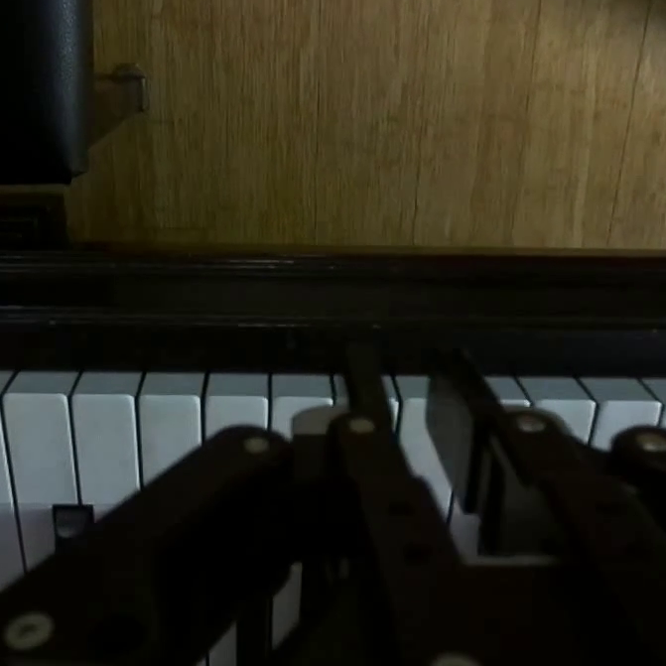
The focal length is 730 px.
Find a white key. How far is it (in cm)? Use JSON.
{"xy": [35, 401], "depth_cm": 25.8}
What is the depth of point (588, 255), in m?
0.33
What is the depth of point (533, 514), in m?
0.10
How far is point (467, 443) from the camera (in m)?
0.14
